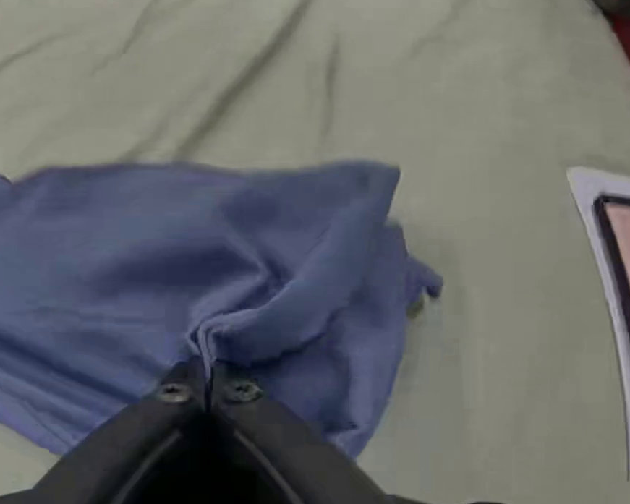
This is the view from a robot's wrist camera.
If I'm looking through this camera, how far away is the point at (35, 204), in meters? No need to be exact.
0.19
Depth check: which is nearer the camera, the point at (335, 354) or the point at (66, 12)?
point at (335, 354)
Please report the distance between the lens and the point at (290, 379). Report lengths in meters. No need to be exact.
0.15
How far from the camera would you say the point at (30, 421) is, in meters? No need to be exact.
0.14
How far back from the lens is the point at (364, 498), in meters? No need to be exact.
0.07
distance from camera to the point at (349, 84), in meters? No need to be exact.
0.29
